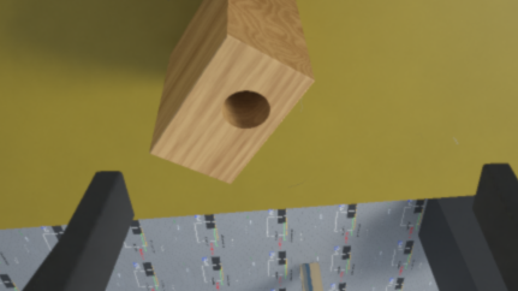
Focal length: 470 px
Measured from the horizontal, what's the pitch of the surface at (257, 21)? Approximately 90°.
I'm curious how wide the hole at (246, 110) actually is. Approximately 0.8 inches.
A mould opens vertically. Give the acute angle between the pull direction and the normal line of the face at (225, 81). Approximately 0°.
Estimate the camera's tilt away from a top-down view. Approximately 42°.
